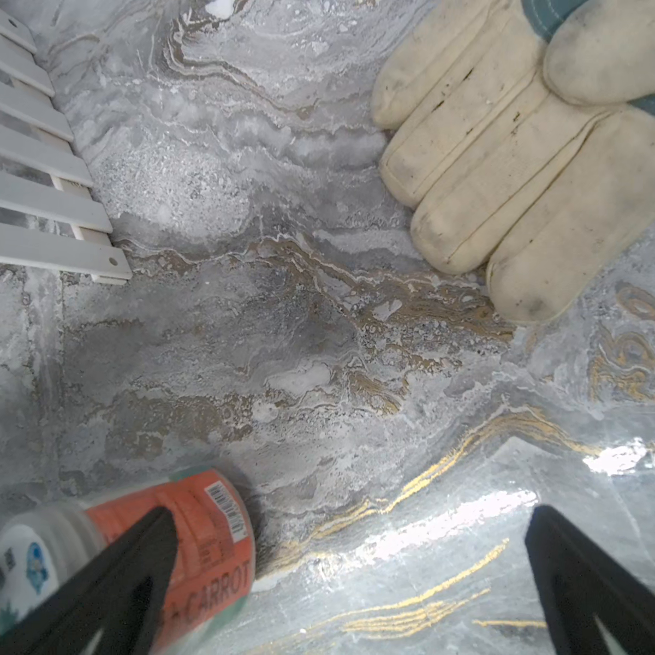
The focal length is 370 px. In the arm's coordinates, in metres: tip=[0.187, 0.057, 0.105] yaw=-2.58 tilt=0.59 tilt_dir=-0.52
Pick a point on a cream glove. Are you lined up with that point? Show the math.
Cream glove: at (548, 144)
Going straight down, the gripper lands at: (415, 434)
Gap right in the picture ≈ 0.063 m
Gap up in the picture ≈ 0.128 m
Picture right, in the arm's axes = (cos(yaw), sin(yaw)) = (cos(-2.58), sin(-2.58)) = (-0.846, -0.533)
Picture up, in the arm's axes = (-sin(yaw), cos(yaw)) = (0.533, -0.846)
Move = gap right × picture right + gap up × picture up = 0.063 × (-0.846, -0.533) + 0.128 × (0.533, -0.846) = (0.015, -0.142) m
Goal = tip + move = (0.187, 0.057) + (0.015, -0.142) = (0.202, -0.085) m
Distance to move = √(0.015² + (-0.142)²) = 0.143 m
Lined up (within 0.02 m)? 0.143 ≥ 0.02, so no
